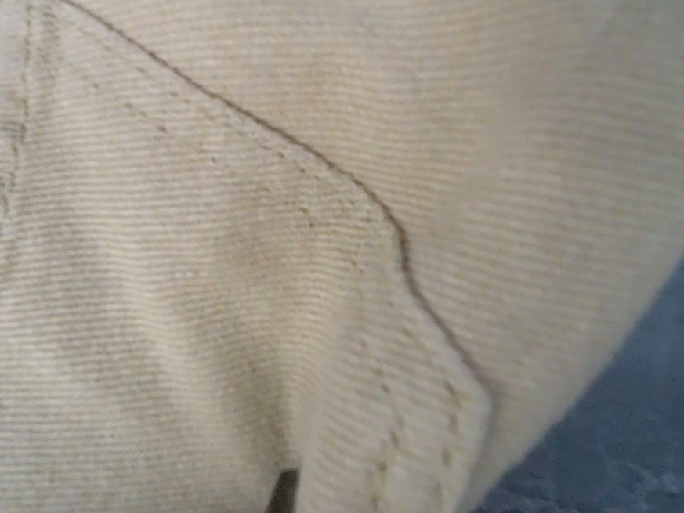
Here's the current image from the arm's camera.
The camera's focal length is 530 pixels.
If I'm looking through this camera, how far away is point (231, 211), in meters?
It's about 0.091 m away.

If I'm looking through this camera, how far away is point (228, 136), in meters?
It's about 0.089 m away.

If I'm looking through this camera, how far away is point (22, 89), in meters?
It's about 0.091 m away.

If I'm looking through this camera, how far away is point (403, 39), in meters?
It's about 0.081 m away.

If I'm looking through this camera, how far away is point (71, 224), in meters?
It's about 0.092 m away.

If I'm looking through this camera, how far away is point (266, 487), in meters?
It's about 0.103 m away.

